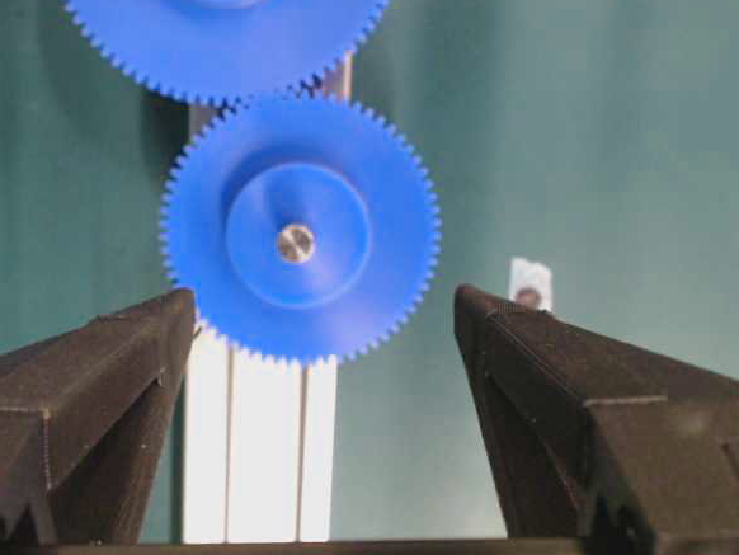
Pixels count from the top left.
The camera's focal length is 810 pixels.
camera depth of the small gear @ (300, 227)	27.0 cm.
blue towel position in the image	Not found.
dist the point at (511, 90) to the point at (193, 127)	13.4 cm.
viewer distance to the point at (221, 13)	28.6 cm.
